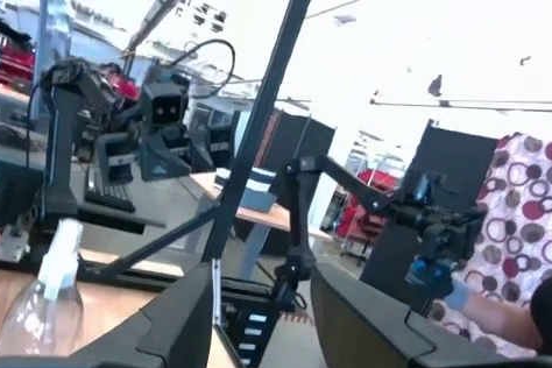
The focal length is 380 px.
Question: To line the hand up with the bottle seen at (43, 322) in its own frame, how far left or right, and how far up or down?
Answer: left by 18.1cm and down by 15.5cm

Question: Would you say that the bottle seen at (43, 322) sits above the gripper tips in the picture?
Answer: no

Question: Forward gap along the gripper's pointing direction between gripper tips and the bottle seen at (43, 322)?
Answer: about 19.2cm

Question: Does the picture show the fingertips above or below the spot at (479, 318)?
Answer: above

